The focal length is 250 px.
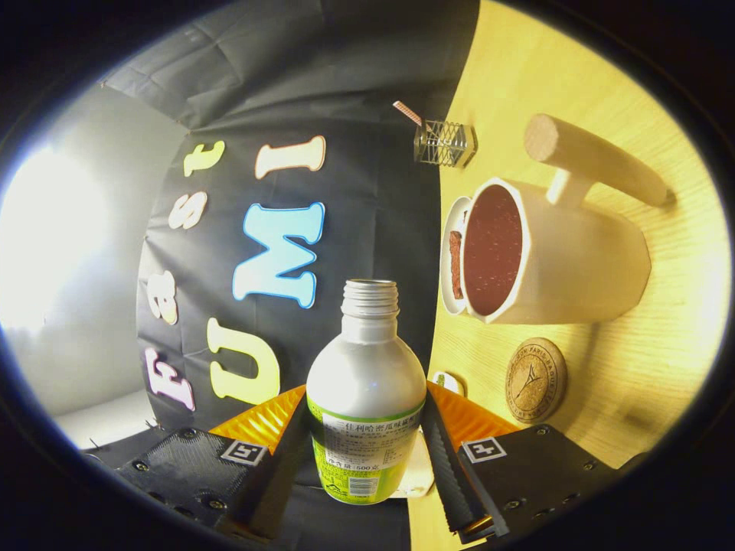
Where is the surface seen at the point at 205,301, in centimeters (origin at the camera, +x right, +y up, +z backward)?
(-52.5, -9.3, -69.0)

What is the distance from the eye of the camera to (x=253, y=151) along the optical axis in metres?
0.742

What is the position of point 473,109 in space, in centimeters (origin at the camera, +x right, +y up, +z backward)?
(21.2, 38.8, -36.2)

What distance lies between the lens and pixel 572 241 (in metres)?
0.091

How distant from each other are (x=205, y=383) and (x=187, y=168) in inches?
38.86

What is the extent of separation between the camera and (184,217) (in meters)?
0.744

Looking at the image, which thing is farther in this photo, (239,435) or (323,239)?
(323,239)

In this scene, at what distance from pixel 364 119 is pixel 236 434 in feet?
3.090

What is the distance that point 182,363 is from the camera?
0.681 meters

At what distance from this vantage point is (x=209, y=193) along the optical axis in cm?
74.2

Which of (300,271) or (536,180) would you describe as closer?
(536,180)

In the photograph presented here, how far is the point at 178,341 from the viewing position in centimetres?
69.1

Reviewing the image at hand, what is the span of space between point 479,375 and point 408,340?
1.120ft

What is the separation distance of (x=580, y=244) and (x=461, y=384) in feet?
1.038

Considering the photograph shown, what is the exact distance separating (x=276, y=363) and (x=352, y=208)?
54.5 centimetres

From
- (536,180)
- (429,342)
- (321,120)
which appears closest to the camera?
(536,180)

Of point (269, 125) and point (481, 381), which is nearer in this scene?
point (481, 381)

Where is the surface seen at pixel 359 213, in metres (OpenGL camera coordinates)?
(-0.022, 0.195, -0.674)

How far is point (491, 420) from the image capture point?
85mm

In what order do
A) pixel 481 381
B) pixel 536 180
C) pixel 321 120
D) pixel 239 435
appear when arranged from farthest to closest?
pixel 321 120 → pixel 481 381 → pixel 536 180 → pixel 239 435

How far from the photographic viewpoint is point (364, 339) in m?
0.112

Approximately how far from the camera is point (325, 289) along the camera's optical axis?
657 millimetres

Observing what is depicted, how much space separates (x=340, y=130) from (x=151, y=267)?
94.5 cm
